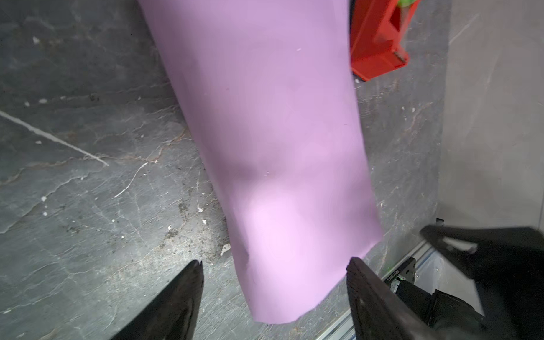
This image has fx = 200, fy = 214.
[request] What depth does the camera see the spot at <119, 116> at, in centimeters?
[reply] About 15 cm.
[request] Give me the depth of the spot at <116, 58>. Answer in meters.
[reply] Around 0.14 m.
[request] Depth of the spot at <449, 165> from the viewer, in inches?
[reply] That's 22 in.
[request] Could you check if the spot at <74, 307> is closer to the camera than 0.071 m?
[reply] nope
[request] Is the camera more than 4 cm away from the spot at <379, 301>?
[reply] yep
